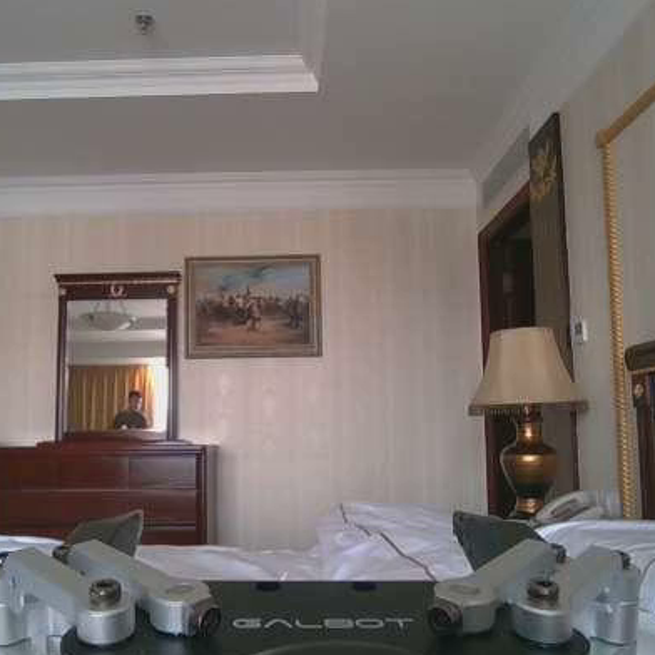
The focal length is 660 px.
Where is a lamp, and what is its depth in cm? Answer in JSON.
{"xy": [527, 376], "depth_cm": 230.1}
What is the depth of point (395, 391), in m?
3.621
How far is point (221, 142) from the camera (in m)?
3.363
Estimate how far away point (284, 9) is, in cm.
250.2
